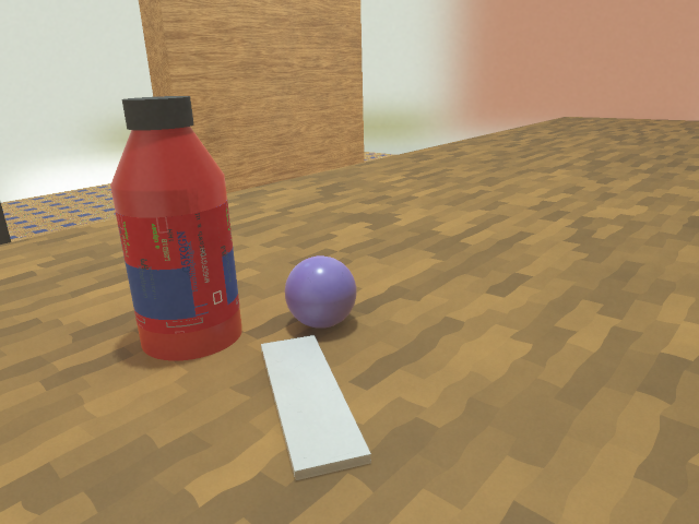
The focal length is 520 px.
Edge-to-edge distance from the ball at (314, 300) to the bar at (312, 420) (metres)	0.006
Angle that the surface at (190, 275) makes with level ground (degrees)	90
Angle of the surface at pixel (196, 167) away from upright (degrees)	29
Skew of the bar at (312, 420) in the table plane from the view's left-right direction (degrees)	74
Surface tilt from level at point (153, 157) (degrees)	61
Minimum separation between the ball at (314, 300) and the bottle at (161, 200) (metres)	0.025
